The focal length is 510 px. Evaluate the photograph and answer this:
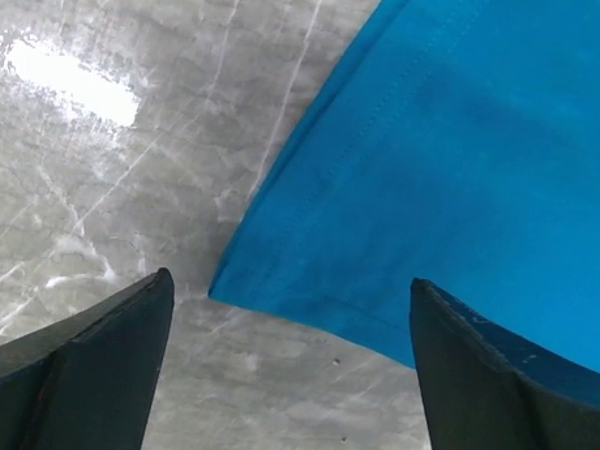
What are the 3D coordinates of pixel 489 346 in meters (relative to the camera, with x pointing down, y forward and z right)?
(0.022, 0.092, 0.035)

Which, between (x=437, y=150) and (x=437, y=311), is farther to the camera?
(x=437, y=150)

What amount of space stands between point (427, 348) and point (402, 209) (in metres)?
0.067

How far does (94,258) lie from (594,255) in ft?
0.614

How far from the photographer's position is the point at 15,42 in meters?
0.148

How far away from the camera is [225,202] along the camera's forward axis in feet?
0.571

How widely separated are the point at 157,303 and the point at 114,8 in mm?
85

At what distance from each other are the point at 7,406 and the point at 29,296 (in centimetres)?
12.5

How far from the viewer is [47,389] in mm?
80

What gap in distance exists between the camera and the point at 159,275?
0.143m

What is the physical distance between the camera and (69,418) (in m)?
0.086

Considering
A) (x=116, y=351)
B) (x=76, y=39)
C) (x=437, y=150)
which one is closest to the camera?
(x=116, y=351)

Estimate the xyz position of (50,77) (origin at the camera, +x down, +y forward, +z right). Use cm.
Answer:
(-4.4, 15.2, -7.4)

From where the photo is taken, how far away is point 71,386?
87mm

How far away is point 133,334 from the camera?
0.382 ft

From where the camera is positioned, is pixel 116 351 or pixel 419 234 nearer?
pixel 116 351

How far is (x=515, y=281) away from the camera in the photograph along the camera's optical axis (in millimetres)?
197

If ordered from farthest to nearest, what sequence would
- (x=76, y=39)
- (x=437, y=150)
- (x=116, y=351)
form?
(x=437, y=150)
(x=76, y=39)
(x=116, y=351)

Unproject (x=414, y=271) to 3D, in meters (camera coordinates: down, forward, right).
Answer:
(0.018, 0.191, 0.043)

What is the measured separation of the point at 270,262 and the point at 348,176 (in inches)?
1.64

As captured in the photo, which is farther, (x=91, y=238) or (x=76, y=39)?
(x=91, y=238)

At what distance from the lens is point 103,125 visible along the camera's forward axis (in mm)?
160

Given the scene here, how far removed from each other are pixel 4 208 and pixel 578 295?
21.5 cm
